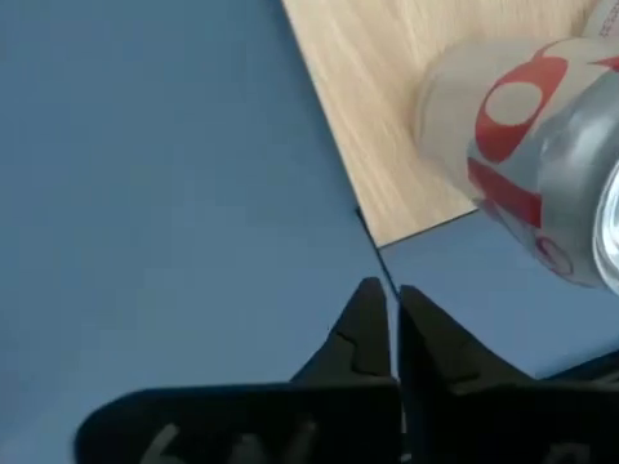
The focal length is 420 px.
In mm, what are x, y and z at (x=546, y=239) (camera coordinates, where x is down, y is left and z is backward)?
(2, -62, -104)

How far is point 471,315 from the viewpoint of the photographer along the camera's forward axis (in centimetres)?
30.5

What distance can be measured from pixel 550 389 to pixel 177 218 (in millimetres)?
241

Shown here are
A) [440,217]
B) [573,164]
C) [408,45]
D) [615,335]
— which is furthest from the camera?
[615,335]

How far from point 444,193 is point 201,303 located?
0.558ft

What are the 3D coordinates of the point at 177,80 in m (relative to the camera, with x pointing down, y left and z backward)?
(-0.078, 0.067, -0.222)

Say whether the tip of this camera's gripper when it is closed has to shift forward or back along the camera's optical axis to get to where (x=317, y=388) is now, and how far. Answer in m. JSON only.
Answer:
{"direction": "back", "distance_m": 0.069}

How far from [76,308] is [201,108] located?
0.495ft

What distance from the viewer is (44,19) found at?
0.207 metres

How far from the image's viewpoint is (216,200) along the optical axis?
0.252 m

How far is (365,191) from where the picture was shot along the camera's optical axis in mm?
210

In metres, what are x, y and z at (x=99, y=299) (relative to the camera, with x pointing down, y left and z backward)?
(0.042, 0.130, -0.274)

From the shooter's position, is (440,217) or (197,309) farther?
(197,309)

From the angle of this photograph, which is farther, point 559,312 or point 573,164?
point 559,312

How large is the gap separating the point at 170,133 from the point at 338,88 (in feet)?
0.324

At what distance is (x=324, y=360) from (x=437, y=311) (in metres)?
0.032

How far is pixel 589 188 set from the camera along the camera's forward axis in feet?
0.297

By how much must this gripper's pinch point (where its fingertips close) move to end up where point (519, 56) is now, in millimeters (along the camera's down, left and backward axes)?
(-77, -47, -24)

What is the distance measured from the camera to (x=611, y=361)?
1.098 feet

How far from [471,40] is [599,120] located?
111 millimetres

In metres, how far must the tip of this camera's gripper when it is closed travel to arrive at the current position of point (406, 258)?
0.177

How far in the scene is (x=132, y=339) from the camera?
0.950 ft

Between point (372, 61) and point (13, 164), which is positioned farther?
point (13, 164)

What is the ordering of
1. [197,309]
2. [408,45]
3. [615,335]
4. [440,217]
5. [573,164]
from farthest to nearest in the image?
[615,335] > [197,309] > [440,217] > [408,45] > [573,164]

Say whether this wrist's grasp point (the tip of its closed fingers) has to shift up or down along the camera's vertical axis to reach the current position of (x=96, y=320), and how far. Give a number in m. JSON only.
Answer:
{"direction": "down", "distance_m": 0.037}

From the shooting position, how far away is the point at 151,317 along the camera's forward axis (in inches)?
11.15

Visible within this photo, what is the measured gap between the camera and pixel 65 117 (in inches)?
8.91
